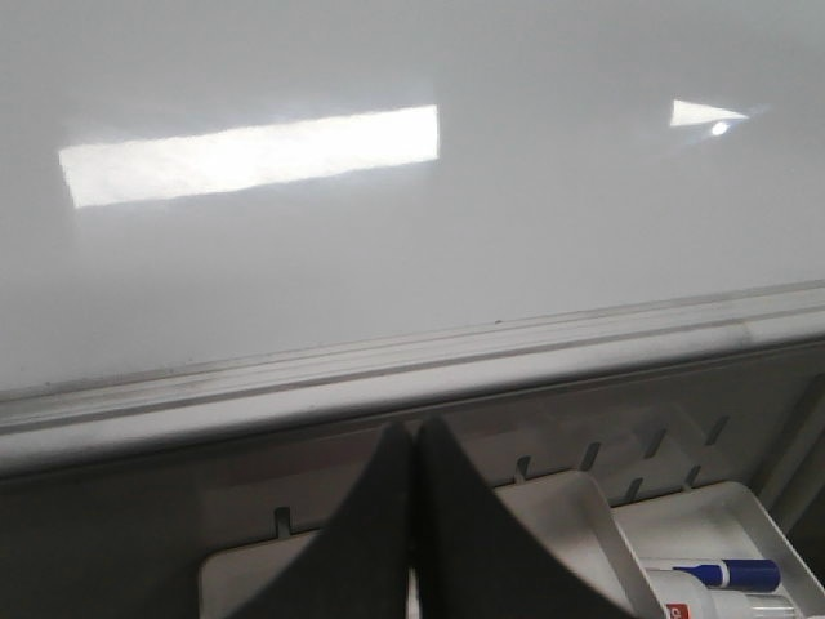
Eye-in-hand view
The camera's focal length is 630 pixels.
1. What is the two-direction offset between the gripper axis and the marker at (x=745, y=574)?
right by 177 millimeters and down by 188 millimeters
2. Tell me how much farther the gripper must advance to line up with the marker at (x=745, y=574).
165 millimeters
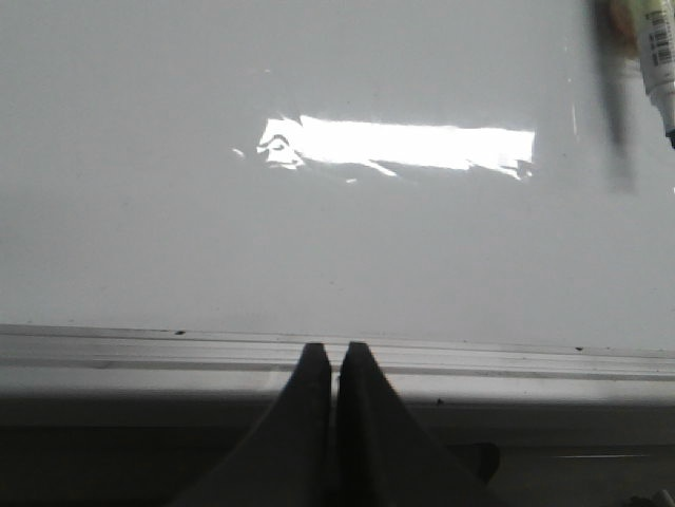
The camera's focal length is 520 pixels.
3. What is the two-direction offset between the gripper axis and the marker at (x=657, y=73)?
right by 124 millimeters and up by 58 millimeters
4. Tell me how much farther the gripper must advance to line up with the marker at (x=657, y=73).
110 millimeters
